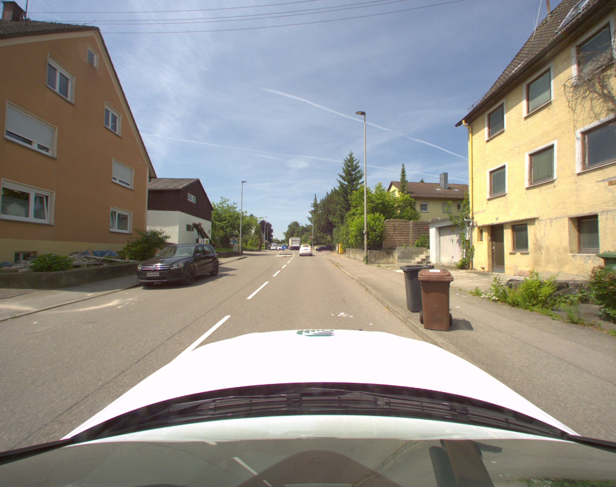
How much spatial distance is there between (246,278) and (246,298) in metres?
3.99

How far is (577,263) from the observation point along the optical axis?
6383 mm

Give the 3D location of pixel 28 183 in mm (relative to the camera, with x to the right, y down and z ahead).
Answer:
(-10964, -2216, 8905)

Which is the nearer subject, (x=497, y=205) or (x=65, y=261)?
(x=65, y=261)

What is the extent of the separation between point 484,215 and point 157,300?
12594 millimetres

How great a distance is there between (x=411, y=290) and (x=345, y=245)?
2300 cm

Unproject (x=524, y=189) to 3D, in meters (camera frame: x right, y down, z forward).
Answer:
(7.46, -1.81, 8.11)

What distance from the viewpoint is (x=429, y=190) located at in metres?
31.2

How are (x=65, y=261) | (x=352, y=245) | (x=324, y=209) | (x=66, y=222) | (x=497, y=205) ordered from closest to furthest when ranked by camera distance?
(x=65, y=261)
(x=497, y=205)
(x=66, y=222)
(x=352, y=245)
(x=324, y=209)

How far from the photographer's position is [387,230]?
50.7 feet

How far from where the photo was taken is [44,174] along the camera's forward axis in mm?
9506

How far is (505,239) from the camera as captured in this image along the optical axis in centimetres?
874

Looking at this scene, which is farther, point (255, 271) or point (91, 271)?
point (255, 271)

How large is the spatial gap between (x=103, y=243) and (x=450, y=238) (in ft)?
62.2

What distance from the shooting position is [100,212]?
12386mm

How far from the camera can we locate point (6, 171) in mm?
8202

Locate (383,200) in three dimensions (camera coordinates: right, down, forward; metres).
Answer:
(6.12, -3.55, 19.80)

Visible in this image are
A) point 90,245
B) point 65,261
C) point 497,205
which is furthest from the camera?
point 90,245

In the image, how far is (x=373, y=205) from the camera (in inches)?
746

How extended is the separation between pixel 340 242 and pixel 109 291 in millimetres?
24050

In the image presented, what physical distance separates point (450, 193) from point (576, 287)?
1165 inches

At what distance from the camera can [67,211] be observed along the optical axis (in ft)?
34.4

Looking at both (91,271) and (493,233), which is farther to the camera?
(493,233)
